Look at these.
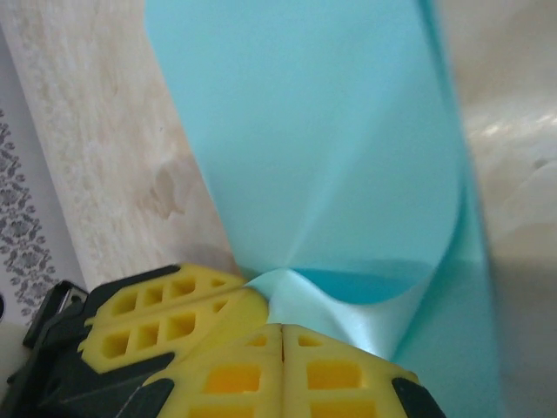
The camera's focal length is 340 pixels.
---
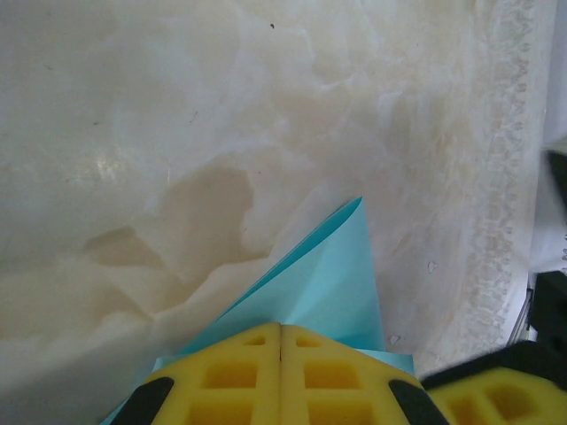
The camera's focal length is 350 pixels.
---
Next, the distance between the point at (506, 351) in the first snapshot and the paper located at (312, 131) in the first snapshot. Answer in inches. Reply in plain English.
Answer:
About 2.7 in, straight-line.
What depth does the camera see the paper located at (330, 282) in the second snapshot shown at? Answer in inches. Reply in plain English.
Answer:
The camera is 4.4 in from the paper located at (330, 282) in the second snapshot shown.
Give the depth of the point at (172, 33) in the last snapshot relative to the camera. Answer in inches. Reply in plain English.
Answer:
Approximately 2.6 in.
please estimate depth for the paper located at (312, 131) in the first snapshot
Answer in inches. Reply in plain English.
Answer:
Around 3.7 in.
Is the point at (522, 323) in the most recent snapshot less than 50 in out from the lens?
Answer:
Yes
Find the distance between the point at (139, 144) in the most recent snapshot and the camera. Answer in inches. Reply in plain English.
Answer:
2.6 in from the camera.
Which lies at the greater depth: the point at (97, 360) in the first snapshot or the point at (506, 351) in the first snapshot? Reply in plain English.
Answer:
It would be the point at (97, 360) in the first snapshot.
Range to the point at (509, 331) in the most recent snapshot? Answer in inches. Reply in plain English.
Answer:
Its depth is about 18.4 in.
